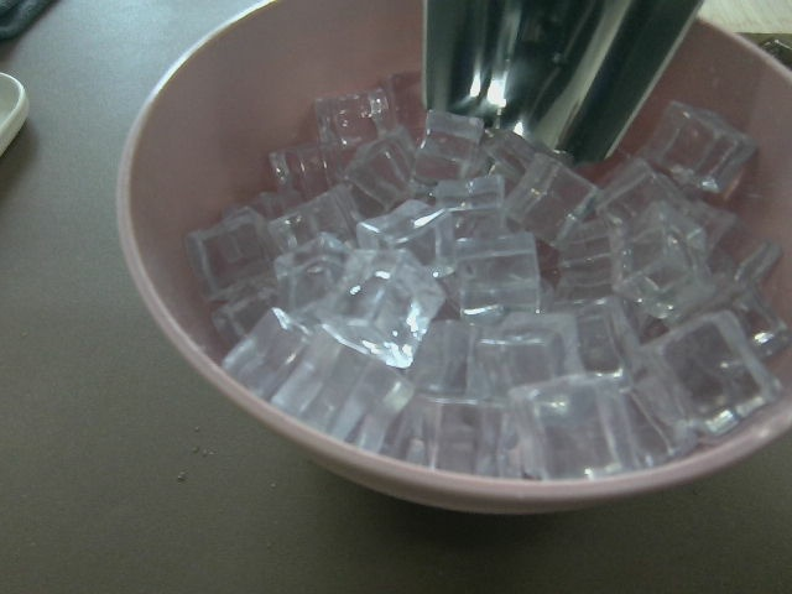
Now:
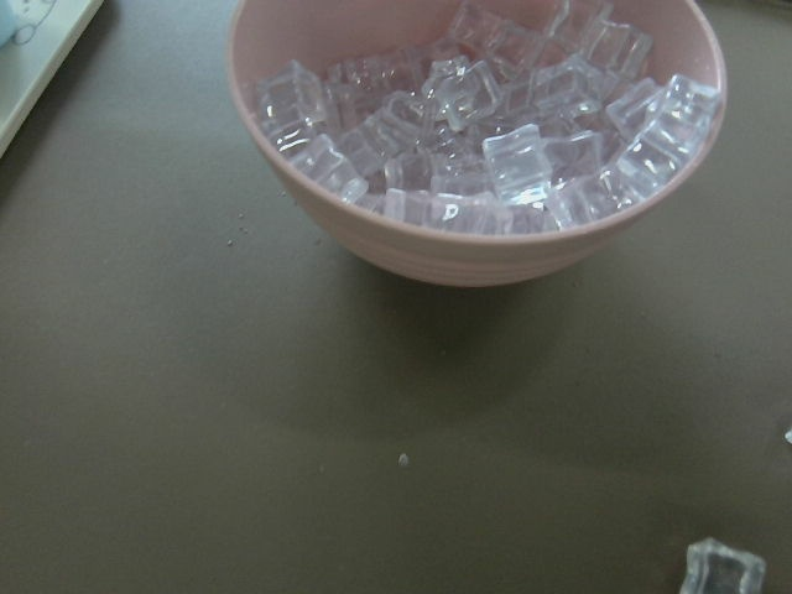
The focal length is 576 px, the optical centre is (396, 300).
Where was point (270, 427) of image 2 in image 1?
out of view
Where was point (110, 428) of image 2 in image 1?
out of view
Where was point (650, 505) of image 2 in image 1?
out of view
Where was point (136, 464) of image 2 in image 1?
out of view
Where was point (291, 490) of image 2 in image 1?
out of view
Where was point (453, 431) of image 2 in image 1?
out of view
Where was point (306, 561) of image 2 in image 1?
out of view
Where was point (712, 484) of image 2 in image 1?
out of view
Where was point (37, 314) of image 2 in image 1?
out of view
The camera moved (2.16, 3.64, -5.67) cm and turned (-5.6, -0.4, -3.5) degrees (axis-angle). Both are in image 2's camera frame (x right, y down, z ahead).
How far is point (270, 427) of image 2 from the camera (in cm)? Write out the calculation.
Match in image 1: out of view, so can't triangulate
Depth by eye: about 24.0 cm
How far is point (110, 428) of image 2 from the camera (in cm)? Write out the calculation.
Match in image 1: out of view, so can't triangulate
Depth by eye: about 23.8 cm
